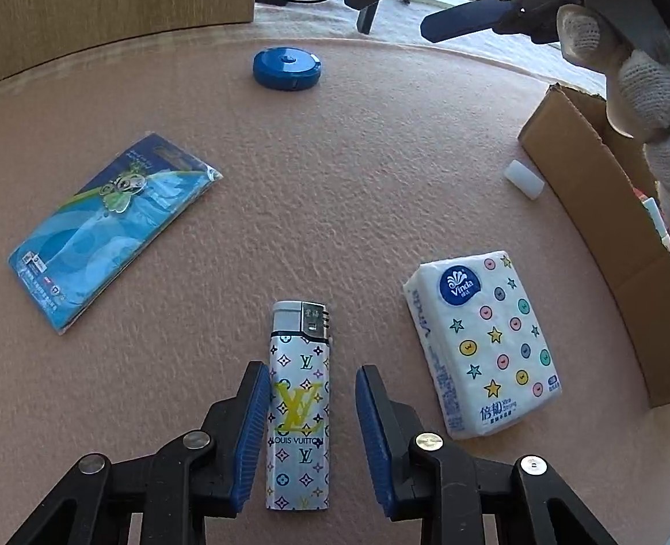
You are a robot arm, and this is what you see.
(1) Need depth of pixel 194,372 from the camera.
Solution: Somewhere near 13.0 cm.
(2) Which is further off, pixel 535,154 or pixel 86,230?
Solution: pixel 535,154
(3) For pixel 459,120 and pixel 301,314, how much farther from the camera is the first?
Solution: Looks like 11.6 cm.
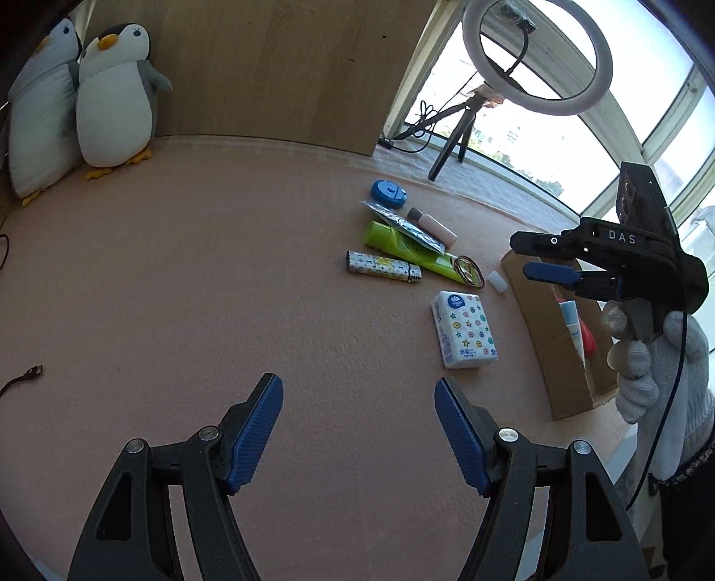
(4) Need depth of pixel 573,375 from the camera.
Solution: Somewhere near 25.3 cm.
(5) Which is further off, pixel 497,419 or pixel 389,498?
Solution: pixel 497,419
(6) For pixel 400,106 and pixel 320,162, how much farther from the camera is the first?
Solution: Looks like 6.5 cm.
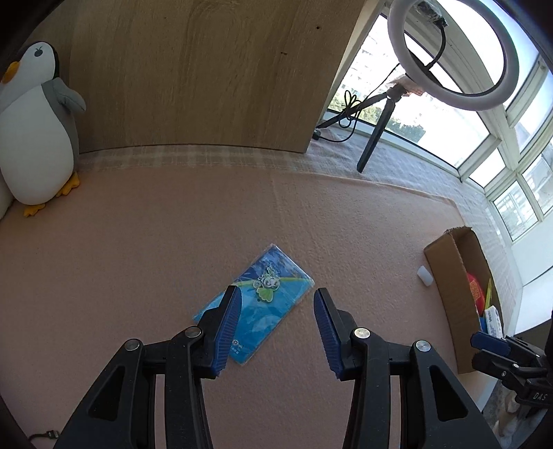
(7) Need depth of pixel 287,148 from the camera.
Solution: Somewhere near 32.5 cm.
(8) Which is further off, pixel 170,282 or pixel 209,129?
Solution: pixel 209,129
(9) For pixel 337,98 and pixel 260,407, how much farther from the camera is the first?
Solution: Looks like 23.7 cm.
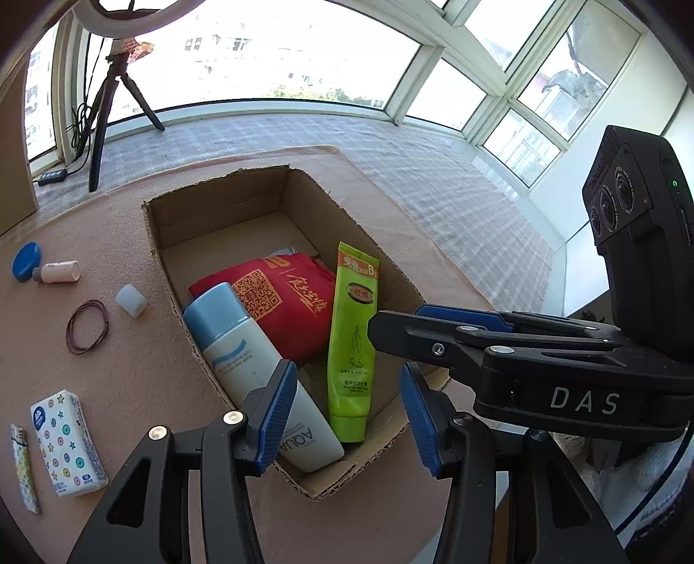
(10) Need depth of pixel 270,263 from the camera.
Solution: Somewhere near 21.4 cm.
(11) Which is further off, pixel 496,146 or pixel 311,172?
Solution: pixel 496,146
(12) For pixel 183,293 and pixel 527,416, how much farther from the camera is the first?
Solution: Looks like 15.6 cm.
